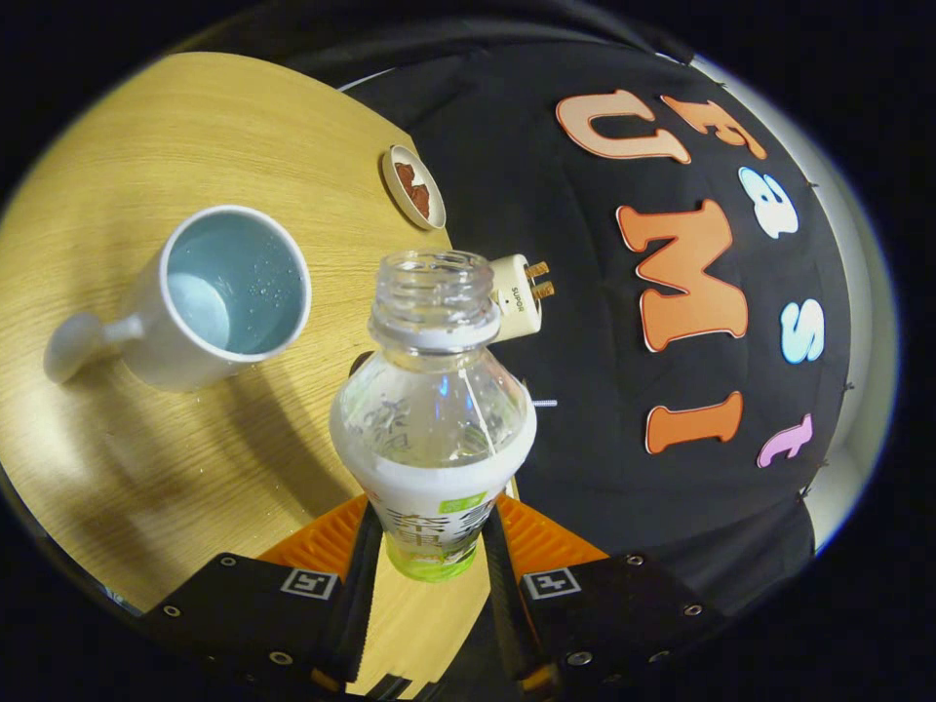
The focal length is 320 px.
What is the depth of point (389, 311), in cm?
7.2
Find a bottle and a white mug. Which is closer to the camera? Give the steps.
Bottle: at (432, 410), depth ≈ 7.8 cm
White mug: at (215, 303), depth ≈ 16.8 cm
Depths: 7.8 < 16.8
Answer: bottle
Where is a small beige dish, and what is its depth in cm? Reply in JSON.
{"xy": [398, 154], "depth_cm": 48.4}
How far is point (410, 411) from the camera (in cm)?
7.9
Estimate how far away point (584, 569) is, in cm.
6.8
